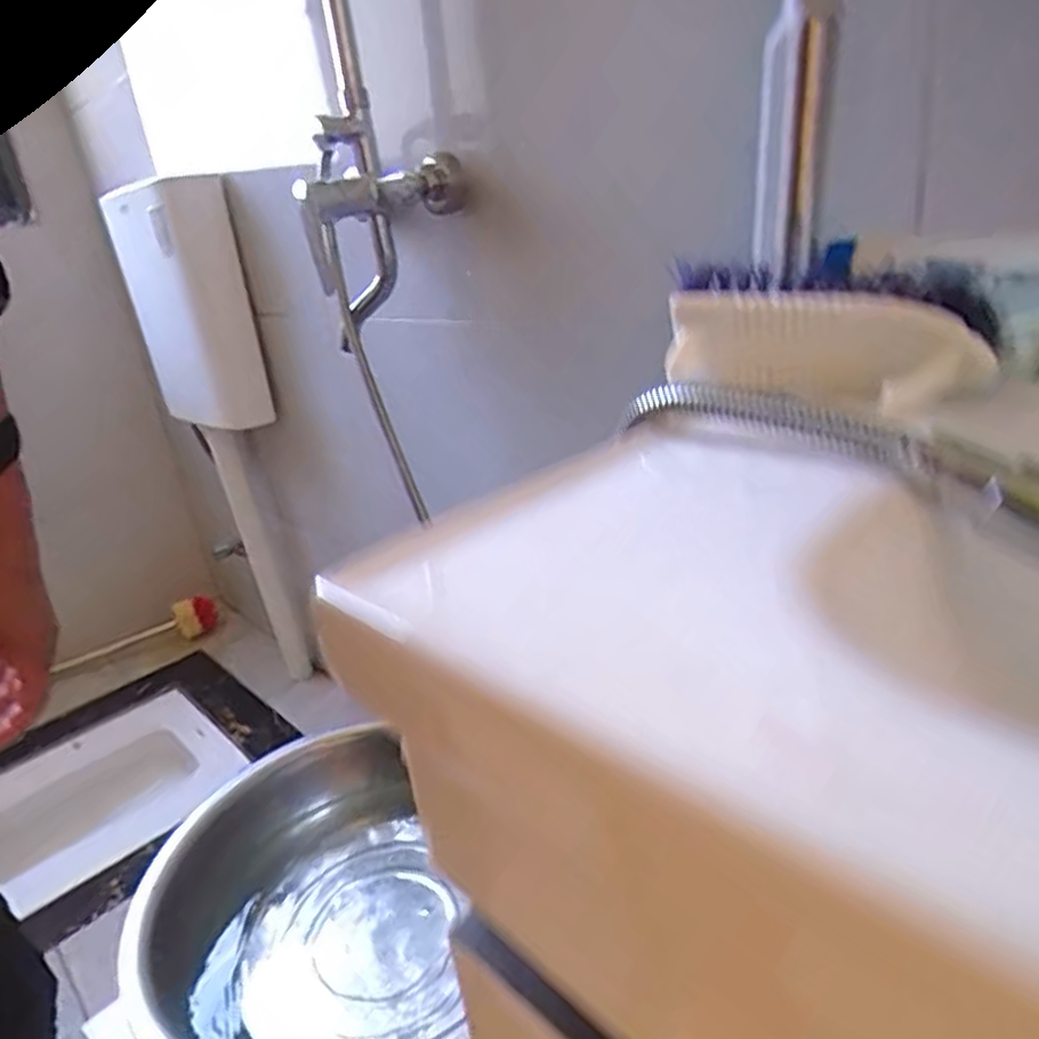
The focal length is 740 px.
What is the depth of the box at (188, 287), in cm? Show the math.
Edge pixels: (157, 177), (217, 429)
Physical size ≈ 43.9 cm
Size in pixels = √((217 − 157)² + (429 − 177)²) = 259 px
Distance from the camera = focal length × physical size ÷ size in pixels = 740 × 43.9 ÷ 259 = 125.4 cm
